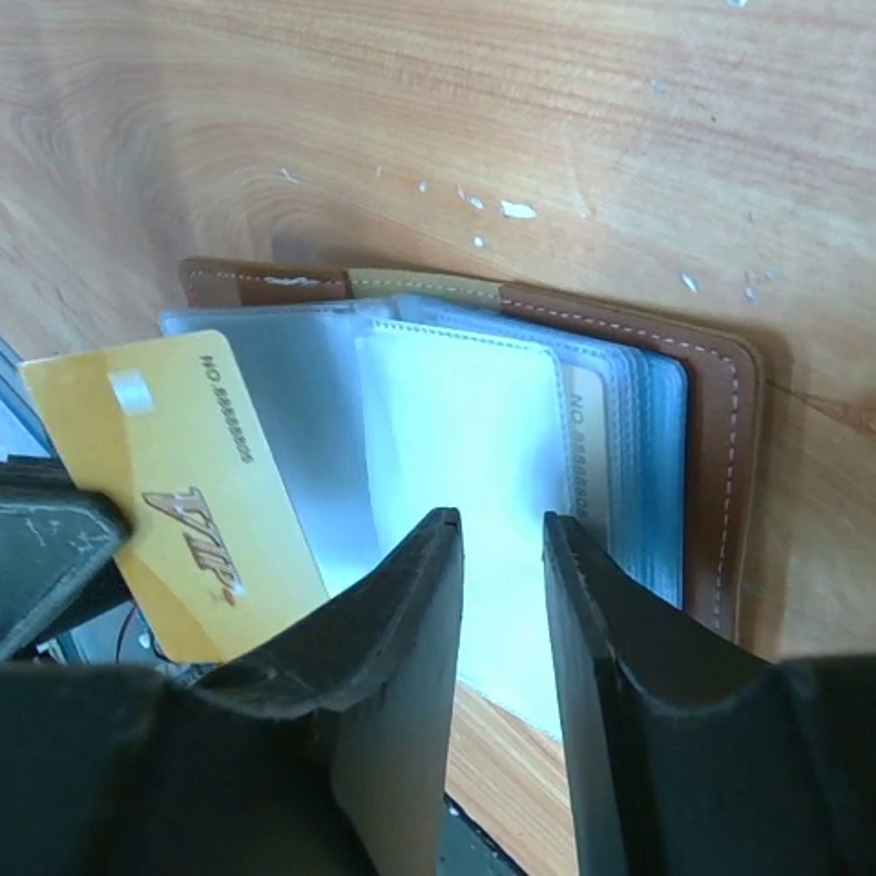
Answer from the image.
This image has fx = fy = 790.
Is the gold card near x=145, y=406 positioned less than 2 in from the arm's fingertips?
No
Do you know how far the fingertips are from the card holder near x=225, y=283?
5.0 in
